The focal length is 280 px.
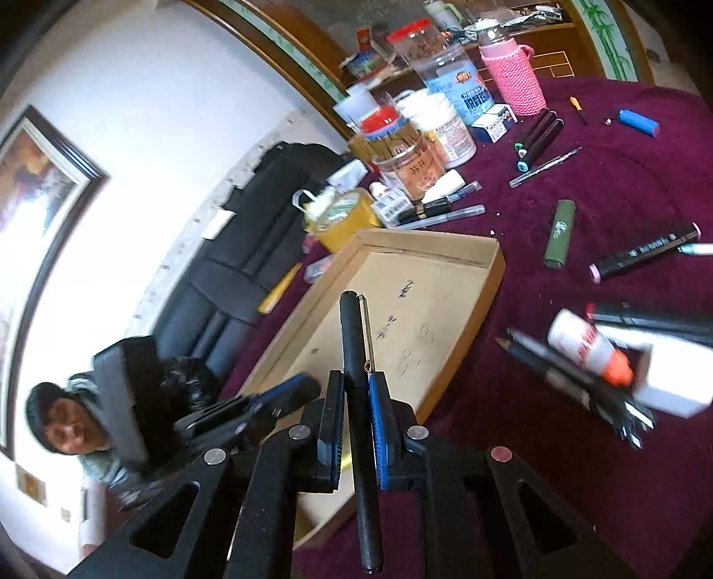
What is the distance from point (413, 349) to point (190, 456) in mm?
193

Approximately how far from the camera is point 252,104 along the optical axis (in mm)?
1279

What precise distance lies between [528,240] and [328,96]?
167.4 centimetres

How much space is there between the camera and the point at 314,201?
1011 mm

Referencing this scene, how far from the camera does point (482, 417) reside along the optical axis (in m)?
0.167

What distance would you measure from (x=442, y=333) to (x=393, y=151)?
23.6 centimetres

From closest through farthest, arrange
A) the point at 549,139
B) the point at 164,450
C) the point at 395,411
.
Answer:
the point at 395,411
the point at 164,450
the point at 549,139

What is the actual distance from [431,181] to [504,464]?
13.88 inches

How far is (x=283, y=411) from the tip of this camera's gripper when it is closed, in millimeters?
72

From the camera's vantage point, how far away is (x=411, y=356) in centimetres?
23.1

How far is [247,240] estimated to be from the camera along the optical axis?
3.869 feet

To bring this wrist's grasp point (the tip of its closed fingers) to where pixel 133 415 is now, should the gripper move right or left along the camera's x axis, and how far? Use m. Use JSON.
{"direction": "left", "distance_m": 0.129}

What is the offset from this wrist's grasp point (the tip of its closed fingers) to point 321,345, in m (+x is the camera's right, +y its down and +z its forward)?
(-0.037, 0.009, 0.192)

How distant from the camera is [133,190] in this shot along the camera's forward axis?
3.304 ft

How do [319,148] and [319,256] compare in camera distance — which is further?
[319,148]

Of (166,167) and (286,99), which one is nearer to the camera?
(166,167)

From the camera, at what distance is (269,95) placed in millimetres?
1327

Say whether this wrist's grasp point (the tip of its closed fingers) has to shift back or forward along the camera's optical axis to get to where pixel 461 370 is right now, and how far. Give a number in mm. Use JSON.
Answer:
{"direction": "forward", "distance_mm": 69}

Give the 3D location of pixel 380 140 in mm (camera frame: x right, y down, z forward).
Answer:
(36, -209, 298)

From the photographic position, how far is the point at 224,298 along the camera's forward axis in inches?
44.24

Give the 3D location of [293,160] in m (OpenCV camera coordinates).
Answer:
(-0.313, -0.785, 1.291)

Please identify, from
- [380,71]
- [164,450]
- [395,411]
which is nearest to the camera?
[395,411]

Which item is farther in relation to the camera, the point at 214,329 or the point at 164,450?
the point at 214,329

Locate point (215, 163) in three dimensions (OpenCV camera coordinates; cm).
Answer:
(-76.6, -80.7, 125.1)

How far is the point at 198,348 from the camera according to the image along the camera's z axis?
42.84 inches

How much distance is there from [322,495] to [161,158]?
1.648 metres

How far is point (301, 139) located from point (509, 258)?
1.739 meters
